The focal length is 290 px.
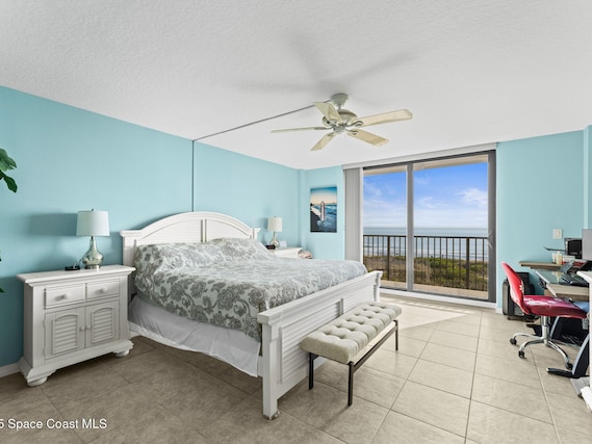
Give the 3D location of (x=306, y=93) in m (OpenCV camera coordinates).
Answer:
(0.10, -1.19, 2.68)

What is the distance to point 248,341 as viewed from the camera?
2.16m

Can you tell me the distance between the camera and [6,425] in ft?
6.24

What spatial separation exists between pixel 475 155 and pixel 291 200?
10.9ft

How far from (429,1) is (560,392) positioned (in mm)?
2878

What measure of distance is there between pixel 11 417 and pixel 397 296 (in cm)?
486

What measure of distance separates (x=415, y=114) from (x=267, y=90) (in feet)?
5.45

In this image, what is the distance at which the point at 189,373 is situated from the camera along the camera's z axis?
2.56 m

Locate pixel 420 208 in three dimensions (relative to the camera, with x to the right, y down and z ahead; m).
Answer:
(2.43, -0.26, 5.66)

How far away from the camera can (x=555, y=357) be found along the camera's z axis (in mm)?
2775

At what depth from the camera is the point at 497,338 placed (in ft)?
10.7

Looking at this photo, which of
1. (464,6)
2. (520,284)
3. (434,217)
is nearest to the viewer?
(464,6)

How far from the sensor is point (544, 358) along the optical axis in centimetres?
276

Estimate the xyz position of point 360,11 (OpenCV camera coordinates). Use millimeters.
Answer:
(370, -1206, 1671)

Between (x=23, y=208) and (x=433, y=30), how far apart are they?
363 centimetres

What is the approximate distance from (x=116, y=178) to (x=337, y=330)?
2.93 metres

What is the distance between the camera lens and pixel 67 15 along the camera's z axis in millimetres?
1715

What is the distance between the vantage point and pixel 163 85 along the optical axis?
256 cm

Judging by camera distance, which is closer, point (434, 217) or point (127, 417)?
point (127, 417)

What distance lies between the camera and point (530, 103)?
2881mm

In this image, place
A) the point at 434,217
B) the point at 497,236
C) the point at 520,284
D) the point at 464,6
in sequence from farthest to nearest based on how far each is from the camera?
1. the point at 434,217
2. the point at 497,236
3. the point at 520,284
4. the point at 464,6

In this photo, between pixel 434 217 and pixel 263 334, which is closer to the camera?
pixel 263 334
